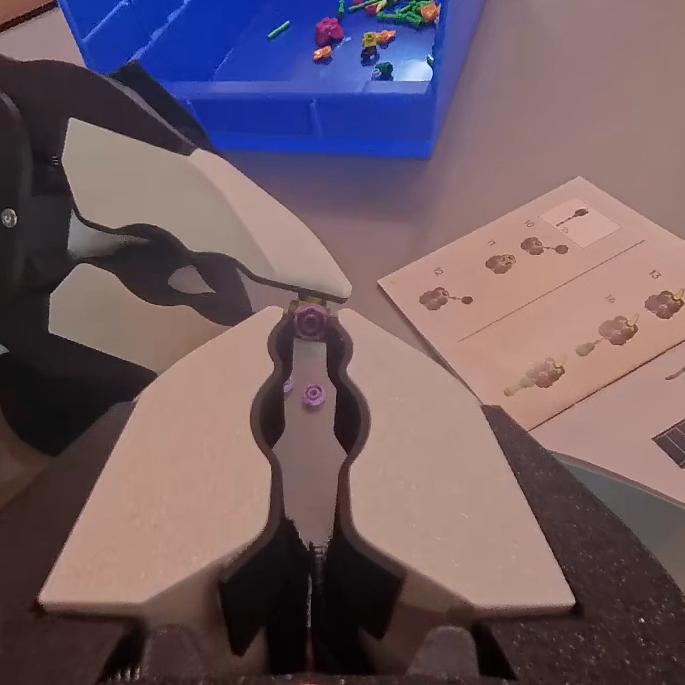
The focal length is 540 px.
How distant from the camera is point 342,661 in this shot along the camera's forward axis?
0.559 feet

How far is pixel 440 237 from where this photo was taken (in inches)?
10.84

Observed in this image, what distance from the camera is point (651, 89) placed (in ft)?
1.034

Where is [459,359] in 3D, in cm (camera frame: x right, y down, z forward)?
(4.8, 0.7, 22.9)

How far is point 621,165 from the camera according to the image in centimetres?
28.4

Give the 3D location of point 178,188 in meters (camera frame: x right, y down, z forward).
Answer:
(-0.045, -0.041, 0.143)

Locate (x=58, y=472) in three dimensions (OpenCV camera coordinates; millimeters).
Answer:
(-43, 20, 79)

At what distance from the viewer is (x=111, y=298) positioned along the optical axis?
157mm

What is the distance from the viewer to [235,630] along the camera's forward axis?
7.2 centimetres

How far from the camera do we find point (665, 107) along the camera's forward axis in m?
0.304

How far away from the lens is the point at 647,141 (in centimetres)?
29.1

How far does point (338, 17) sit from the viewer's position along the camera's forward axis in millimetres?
422
